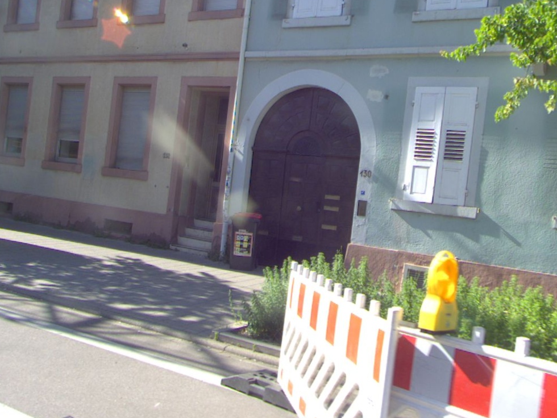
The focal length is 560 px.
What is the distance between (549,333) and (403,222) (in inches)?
193

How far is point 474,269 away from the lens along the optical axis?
9.31 m

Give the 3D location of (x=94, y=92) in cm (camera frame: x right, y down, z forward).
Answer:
(-457, -278, 1418)

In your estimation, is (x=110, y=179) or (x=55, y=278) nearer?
(x=55, y=278)

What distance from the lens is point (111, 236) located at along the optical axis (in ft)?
44.5

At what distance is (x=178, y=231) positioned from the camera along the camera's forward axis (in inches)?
507

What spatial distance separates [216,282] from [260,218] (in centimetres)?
187

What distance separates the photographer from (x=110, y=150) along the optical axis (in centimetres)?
1383

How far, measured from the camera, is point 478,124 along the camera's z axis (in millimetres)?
9394

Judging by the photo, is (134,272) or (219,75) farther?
(219,75)

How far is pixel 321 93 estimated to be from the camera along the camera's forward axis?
11.2 m

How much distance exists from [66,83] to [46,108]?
899 millimetres

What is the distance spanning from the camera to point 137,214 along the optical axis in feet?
43.5

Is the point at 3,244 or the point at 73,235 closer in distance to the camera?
the point at 3,244

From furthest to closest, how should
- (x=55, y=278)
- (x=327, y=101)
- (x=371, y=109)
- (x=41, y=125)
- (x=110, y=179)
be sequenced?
(x=41, y=125), (x=110, y=179), (x=327, y=101), (x=371, y=109), (x=55, y=278)

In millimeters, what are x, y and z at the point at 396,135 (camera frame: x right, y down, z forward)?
(2154, -1284, 10151)

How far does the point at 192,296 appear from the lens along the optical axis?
8315mm

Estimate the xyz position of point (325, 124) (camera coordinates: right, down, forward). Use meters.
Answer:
(0.93, -1.61, 11.11)

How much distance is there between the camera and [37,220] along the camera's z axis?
14994 mm

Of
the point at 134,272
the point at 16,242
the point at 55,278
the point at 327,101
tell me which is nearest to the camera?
the point at 55,278

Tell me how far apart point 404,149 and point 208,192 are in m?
5.32

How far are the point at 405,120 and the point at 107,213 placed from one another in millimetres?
7569

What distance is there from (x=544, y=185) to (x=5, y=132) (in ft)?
46.3
